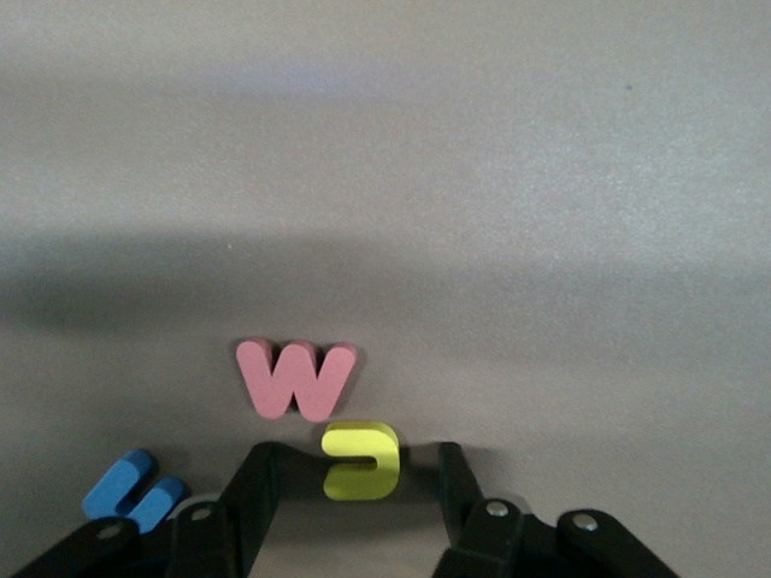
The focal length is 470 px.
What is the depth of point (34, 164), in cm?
14.5
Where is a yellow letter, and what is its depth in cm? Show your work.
Location: (349, 482)
Edge pixels: (360, 422), (360, 500)
Size in pixels = 500 - 422 = 78 px
True size ~ 2.5 cm
Depth = focal length * true size / size in pixels = 470 * 2.5 / 78 = 15.1 cm
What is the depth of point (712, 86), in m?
0.137
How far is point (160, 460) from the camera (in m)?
0.155
